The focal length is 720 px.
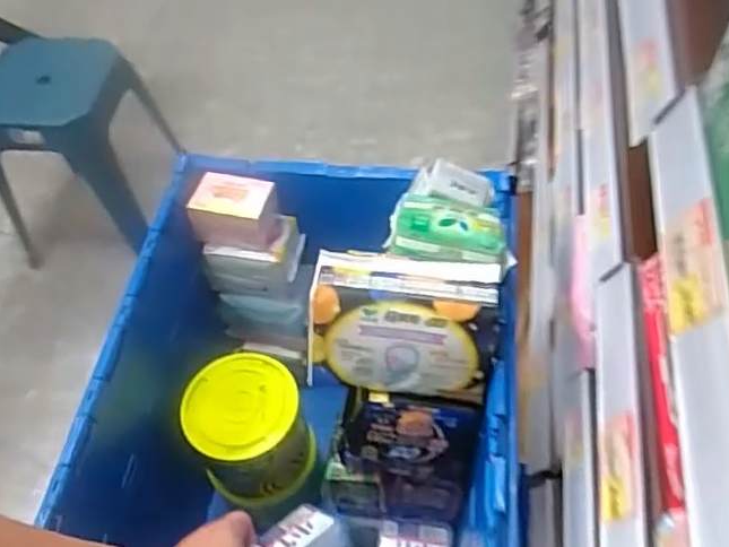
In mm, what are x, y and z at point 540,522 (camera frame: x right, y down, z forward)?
(247, 350, 1012)

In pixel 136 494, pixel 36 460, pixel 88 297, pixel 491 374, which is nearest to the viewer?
pixel 491 374

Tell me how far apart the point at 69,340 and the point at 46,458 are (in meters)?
0.308

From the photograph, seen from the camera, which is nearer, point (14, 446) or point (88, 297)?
point (14, 446)

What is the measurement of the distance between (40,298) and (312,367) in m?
1.547

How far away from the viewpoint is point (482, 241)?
2.422 feet

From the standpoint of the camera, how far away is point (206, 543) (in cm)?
61.0

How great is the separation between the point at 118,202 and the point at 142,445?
103.8 centimetres

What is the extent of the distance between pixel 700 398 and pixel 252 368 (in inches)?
24.35

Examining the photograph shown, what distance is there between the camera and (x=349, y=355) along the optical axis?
69.7 centimetres

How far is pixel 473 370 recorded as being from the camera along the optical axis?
69.0cm

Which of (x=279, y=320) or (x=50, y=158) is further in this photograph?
(x=50, y=158)

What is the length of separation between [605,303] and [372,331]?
0.214 metres

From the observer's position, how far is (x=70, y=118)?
1754mm

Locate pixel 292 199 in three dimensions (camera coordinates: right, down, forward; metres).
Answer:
(-0.096, -0.099, 0.966)

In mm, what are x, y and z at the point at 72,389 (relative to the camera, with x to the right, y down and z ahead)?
(-727, 289, 1819)

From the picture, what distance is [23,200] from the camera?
7.065 feet

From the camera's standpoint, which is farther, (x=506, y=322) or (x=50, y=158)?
(x=50, y=158)

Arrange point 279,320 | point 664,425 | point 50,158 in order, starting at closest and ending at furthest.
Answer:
1. point 664,425
2. point 279,320
3. point 50,158

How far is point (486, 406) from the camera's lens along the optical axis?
2.269 feet

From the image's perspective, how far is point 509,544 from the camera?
61.6 centimetres

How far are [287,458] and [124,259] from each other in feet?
4.237

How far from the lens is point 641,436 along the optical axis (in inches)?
18.95
